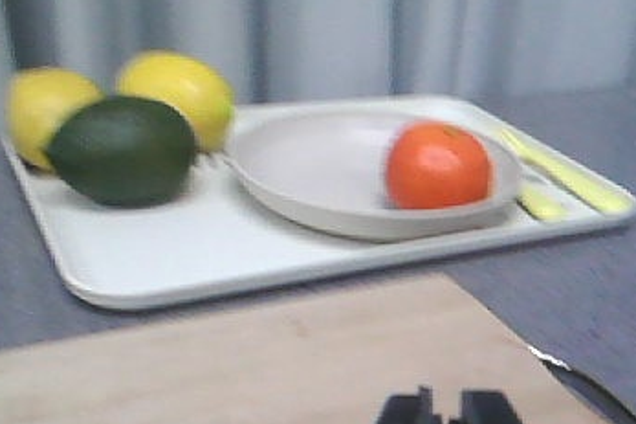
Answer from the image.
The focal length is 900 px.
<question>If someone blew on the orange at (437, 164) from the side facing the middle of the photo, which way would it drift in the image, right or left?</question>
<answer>right</answer>
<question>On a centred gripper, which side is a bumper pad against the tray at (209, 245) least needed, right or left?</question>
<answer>right</answer>
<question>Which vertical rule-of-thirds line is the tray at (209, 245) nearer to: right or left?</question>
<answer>left</answer>
